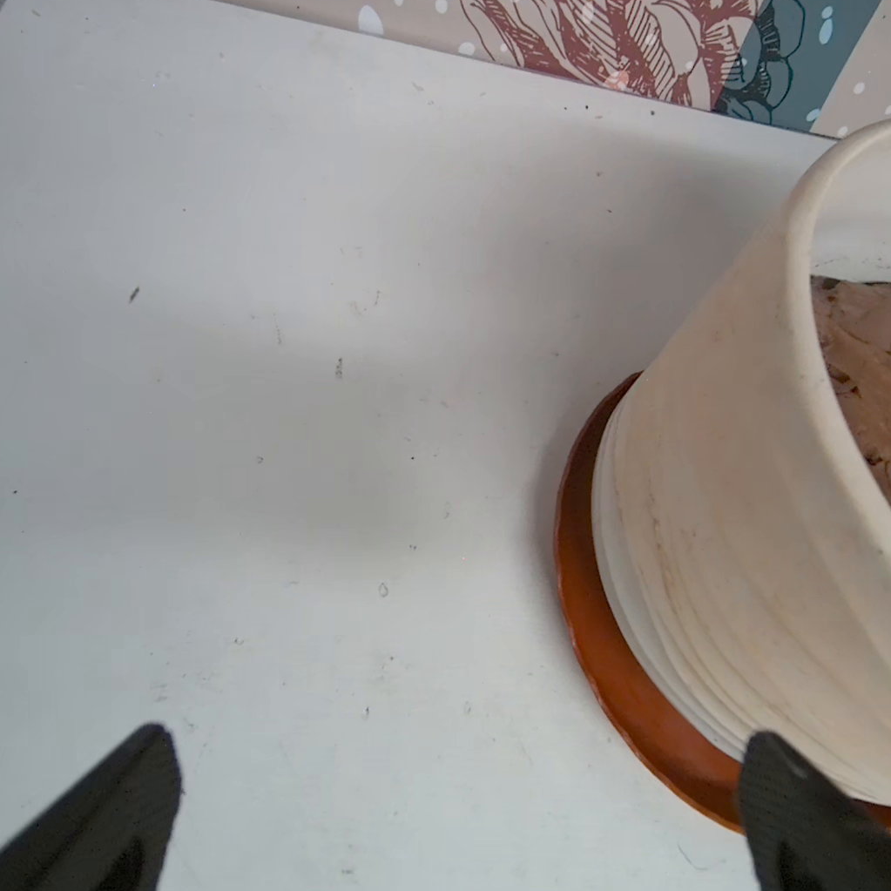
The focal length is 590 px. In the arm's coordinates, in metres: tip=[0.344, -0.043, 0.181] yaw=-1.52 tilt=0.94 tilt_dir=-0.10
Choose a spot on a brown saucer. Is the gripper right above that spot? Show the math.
Brown saucer: at (685, 761)
Going straight down, the gripper lands at: (386, 737)
Gap right in the image: about 0.125 m
Gap up in the image: about -0.009 m
Image right, in the arm's axes = (cos(yaw), sin(yaw)) = (cos(-1.52), sin(-1.52)) = (0.051, -0.999)
Image up, in the arm's axes = (-sin(yaw), cos(yaw)) = (0.999, 0.051)
Move = gap right * image right + gap up * image up = 0.125 * (0.051, -0.999) + (-0.009) * (0.999, 0.051) = (-0.003, -0.125) m
Target = tip + move = (0.344, -0.043) + (-0.003, -0.125) = (0.341, -0.168) m
Distance to move = sqrt((-0.003)^2 + (-0.125)^2) = 0.125 m
Lined up (within 0.02 m)? 0.125 >= 0.02, so no
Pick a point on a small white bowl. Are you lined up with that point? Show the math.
Small white bowl: at (796, 626)
Going straight down, the gripper lands at: (386, 737)
Gap right in the image: about 0.094 m
Gap up in the image: about 0.025 m
Image right, in the arm's axes = (cos(yaw), sin(yaw)) = (cos(-1.52), sin(-1.52)) = (0.051, -0.999)
Image up, in the arm's axes = (-sin(yaw), cos(yaw)) = (0.999, 0.051)
Move = gap right * image right + gap up * image up = 0.094 * (0.051, -0.999) + 0.025 * (0.999, 0.051) = (0.030, -0.093) m
Target = tip + move = (0.344, -0.043) + (0.030, -0.093) = (0.374, -0.136) m
Distance to move = sqrt(0.030^2 + (-0.093)^2) = 0.098 m
Lined up (within 0.02 m)? 0.098 >= 0.02, so no
